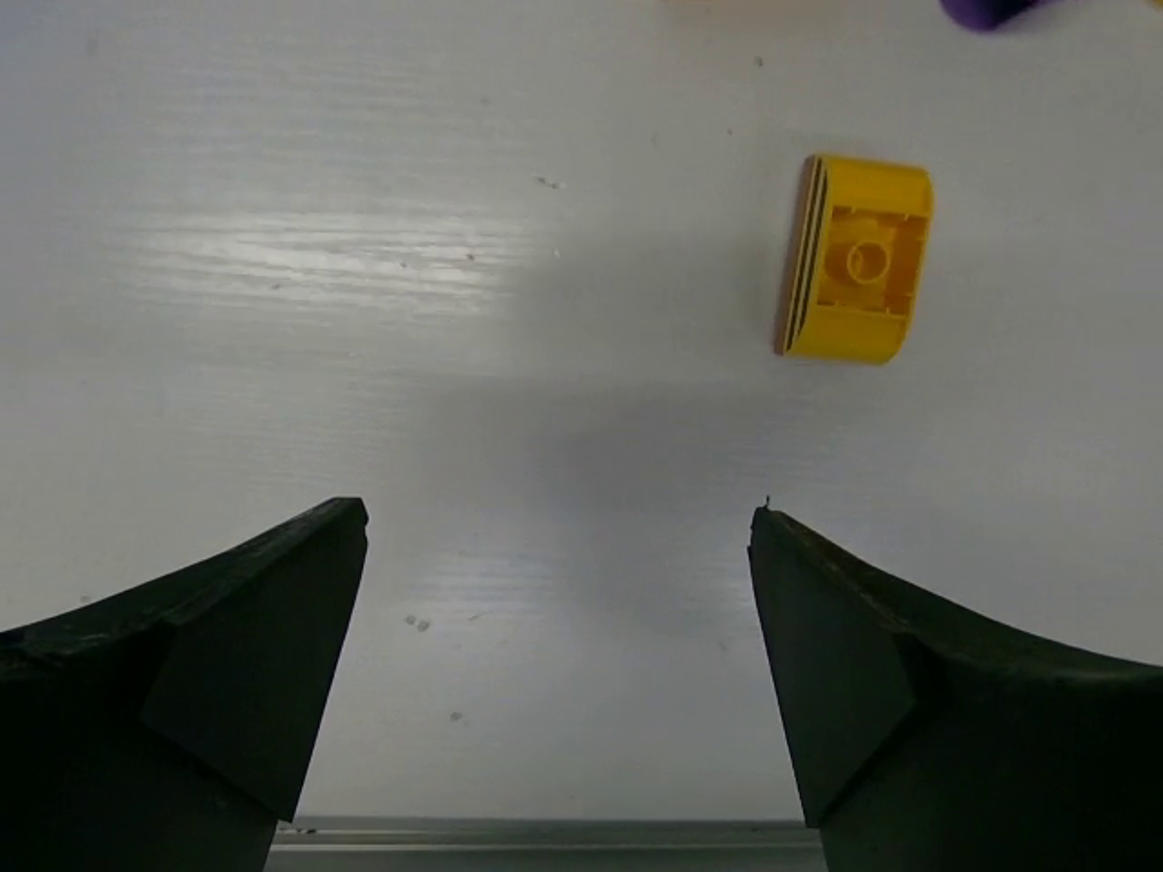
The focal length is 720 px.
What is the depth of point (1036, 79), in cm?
23.1
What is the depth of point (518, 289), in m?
0.236
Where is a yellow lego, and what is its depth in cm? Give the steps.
Pixel: (865, 213)
Opposite edges: (841, 359), (873, 162)
Size in pixels = √((873 − 841)² + (359 − 162)²) = 200 px
Physical size ≈ 5.8 cm
Depth = focal length × physical size ÷ size in pixels = 720 × 5.8 ÷ 200 = 20.9 cm
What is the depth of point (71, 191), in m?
0.223
